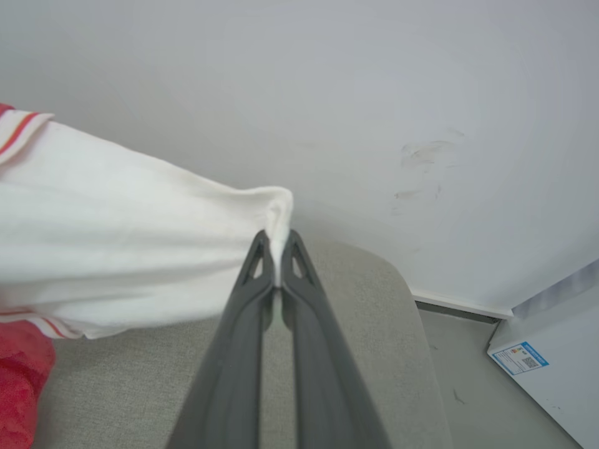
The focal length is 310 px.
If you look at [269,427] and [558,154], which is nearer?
[269,427]

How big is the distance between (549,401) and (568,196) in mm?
553

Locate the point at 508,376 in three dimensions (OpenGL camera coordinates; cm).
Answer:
(56.7, -41.6, -85.5)

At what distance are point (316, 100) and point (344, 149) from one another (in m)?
0.101

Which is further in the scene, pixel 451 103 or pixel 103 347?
pixel 451 103

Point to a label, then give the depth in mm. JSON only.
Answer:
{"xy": [525, 358], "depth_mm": 798}

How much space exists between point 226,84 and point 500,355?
945 millimetres

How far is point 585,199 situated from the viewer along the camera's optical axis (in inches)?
23.96

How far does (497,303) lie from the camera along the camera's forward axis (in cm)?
89.0

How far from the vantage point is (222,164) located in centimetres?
54.4

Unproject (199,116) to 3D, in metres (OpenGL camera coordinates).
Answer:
(-0.161, 0.175, -0.480)

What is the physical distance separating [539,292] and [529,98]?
61.2 centimetres

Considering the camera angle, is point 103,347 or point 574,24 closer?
point 103,347

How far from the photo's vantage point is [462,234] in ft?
2.234

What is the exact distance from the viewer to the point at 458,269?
773mm

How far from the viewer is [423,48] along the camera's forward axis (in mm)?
418

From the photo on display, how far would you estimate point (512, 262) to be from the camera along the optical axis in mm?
752

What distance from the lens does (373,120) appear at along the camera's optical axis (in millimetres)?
490
